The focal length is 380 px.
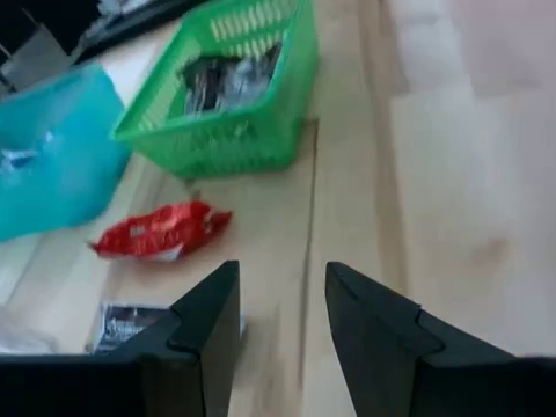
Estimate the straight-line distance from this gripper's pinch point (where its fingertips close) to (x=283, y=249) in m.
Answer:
0.084

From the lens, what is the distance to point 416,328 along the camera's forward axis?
0.069m

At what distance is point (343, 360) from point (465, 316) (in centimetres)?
7.4

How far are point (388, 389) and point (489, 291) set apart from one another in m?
0.096

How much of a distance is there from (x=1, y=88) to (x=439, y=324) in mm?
5011

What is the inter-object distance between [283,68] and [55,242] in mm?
220

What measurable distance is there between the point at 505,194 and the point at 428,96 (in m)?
0.080

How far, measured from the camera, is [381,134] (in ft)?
0.715

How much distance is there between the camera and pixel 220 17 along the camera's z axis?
0.299 meters

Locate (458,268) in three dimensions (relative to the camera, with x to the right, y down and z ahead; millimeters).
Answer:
(72, 24, 155)

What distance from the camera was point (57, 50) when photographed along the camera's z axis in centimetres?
402.5

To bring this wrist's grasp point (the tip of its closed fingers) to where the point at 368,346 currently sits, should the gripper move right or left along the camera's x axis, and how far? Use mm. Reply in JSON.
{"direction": "right", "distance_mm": 17}

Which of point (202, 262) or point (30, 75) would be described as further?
point (30, 75)

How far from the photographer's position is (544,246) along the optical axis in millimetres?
149

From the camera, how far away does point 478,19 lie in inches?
9.78

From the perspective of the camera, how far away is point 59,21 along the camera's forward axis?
357.4 centimetres

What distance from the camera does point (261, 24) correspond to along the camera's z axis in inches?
11.63

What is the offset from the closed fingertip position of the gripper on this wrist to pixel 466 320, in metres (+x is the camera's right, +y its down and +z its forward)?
(0.067, 0.021, 0.033)

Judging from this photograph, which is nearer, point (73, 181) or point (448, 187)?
point (448, 187)

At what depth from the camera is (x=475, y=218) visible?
166 millimetres

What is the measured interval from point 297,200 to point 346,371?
12.9 centimetres

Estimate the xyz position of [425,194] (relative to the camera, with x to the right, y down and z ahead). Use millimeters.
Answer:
(69, -7, 183)

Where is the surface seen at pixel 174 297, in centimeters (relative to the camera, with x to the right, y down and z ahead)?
(-5.7, 4.9, 20.1)

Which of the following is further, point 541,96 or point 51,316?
point 51,316

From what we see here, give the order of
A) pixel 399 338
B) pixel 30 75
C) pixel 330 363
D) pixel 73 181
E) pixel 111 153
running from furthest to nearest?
pixel 30 75 > pixel 111 153 > pixel 73 181 > pixel 330 363 > pixel 399 338

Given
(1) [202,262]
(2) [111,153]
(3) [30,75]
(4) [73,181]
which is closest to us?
(1) [202,262]

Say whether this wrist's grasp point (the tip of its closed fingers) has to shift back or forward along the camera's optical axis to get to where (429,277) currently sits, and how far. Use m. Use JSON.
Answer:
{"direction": "forward", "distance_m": 0.048}
